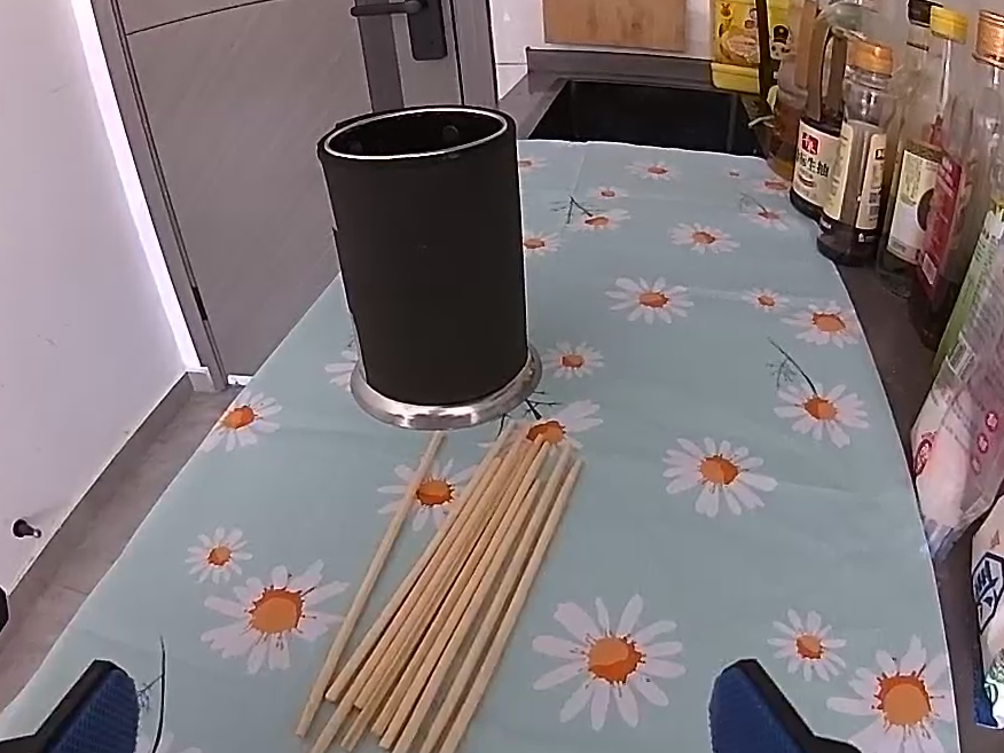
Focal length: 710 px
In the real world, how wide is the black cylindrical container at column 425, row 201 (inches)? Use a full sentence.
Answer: The real width of the black cylindrical container at column 425, row 201 is roughly 4 inches.
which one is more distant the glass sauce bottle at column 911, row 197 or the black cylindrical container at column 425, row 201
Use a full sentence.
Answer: Comparing the glass sauce bottle at column 911, row 197 with the black cylindrical container at column 425, row 201, the object at greater depth is the glass sauce bottle.
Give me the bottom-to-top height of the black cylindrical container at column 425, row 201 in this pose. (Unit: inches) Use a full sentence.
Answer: In this pose, the height of the black cylindrical container at column 425, row 201 is 6 inches.
